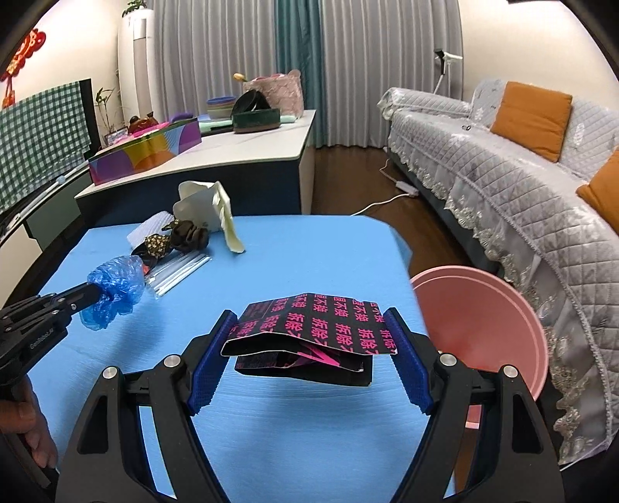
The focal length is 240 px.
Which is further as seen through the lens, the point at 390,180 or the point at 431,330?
the point at 390,180

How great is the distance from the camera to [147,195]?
0.373m

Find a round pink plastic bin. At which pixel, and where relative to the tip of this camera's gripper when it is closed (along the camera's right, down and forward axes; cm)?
(491, 321), offset (30.6, 7.7, 17.2)

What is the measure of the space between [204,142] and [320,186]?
0.817 meters

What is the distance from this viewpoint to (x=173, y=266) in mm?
296

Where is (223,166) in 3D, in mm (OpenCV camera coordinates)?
(-135, -138, 341)

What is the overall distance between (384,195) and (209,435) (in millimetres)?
1212

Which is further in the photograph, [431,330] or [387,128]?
[387,128]

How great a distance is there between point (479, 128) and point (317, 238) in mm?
1361

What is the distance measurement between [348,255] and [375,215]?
0.759 metres

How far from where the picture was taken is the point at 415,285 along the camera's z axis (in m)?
0.309

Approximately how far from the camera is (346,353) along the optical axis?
0.090 m

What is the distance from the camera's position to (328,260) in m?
0.297

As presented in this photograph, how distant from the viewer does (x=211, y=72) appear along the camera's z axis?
1.571 m

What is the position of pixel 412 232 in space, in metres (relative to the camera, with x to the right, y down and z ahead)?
(0.412, -0.086, 0.888)

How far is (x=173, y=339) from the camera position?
0.207m

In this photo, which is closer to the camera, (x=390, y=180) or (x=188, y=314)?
(x=188, y=314)

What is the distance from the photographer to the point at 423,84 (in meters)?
1.578
